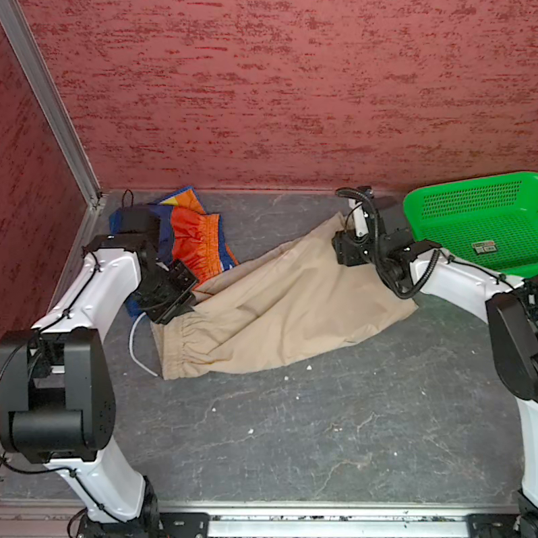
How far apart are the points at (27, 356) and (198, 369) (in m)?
0.436
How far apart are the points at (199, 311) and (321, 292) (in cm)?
27.0
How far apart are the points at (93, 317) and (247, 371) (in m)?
0.439
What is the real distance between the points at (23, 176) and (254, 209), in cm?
50.0
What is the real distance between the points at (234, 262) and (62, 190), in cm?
45.3
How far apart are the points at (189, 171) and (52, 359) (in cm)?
77.4
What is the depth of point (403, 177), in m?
1.231
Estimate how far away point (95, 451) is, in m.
0.498
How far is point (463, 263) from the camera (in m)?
0.688
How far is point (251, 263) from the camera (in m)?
1.059
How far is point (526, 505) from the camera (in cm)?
68.4
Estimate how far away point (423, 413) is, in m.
0.890
